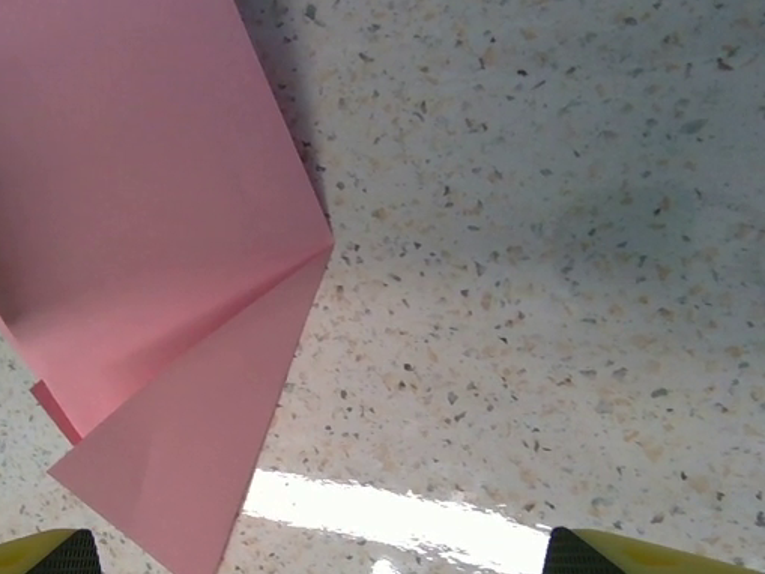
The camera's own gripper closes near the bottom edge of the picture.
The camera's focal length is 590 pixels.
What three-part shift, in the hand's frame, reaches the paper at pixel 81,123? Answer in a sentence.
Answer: It needs 5.9 cm to the left, 5.6 cm up and 8.5 cm forward.
